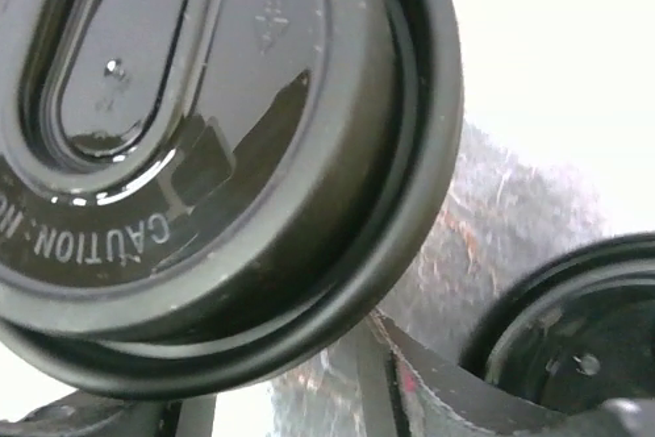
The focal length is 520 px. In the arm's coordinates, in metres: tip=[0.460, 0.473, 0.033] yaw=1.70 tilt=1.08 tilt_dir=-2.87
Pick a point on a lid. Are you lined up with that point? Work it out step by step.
Lid: at (166, 124)
Where the gripper would land if lowered vertically: (288, 315)
Gap right in the picture ≈ 0.009 m (as if seen from straight overhead; perspective puts the point's pixel left of the landing spot)
Gap up in the picture ≈ 0.018 m
Picture right, in the arm's axes = (cos(yaw), sin(yaw)) = (cos(1.70), sin(1.70)) = (-0.129, 0.992)
Picture up, in the arm's axes = (-sin(yaw), cos(yaw)) = (-0.992, -0.129)
Move = gap right × picture right + gap up × picture up = 0.009 × (-0.129, 0.992) + 0.018 × (-0.992, -0.129) = (-0.019, 0.007) m
New position = tip + move = (0.460, 0.473) + (-0.019, 0.007) = (0.441, 0.480) m
Length of the move = √((-0.019)² + 0.007²) = 0.02025 m
Lined up (within 0.02 m)? 0.02025 ≥ 0.02, so no
